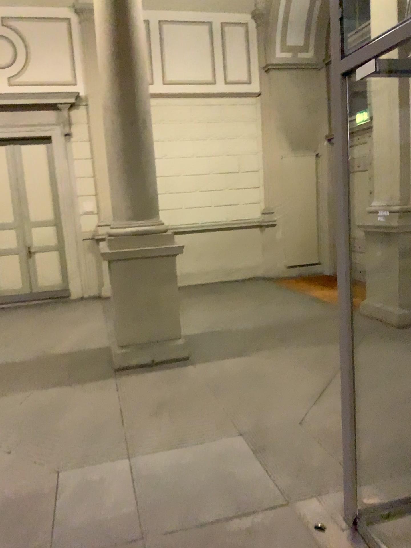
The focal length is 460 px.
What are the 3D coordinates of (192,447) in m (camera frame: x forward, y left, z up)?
(3.31, 0.09, -1.30)

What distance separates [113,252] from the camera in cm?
485

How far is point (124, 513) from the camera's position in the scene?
264 cm

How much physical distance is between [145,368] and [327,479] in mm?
2549

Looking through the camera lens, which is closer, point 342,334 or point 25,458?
point 342,334

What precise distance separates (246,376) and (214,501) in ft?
6.23

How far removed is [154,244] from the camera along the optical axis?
4.99 meters

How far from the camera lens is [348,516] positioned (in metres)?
2.38

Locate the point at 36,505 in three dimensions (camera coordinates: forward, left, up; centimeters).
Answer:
(278, 102, -145)

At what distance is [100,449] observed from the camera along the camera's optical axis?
3.37 m

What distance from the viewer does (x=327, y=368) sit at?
464 cm

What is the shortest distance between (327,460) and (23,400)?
2854 millimetres

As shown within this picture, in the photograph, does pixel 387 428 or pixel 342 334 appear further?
pixel 387 428

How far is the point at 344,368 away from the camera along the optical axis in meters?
2.30

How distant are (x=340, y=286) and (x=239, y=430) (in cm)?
179

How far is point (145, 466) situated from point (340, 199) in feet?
7.19

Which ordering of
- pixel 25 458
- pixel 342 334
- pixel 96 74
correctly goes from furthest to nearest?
pixel 96 74, pixel 25 458, pixel 342 334

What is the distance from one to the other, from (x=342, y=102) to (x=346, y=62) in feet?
0.59

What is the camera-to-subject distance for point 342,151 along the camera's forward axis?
7.10ft

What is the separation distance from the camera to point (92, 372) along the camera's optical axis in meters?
4.95

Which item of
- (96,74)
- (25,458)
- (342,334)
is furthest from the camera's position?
(96,74)

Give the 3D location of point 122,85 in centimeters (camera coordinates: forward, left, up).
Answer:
(489, 88, 196)
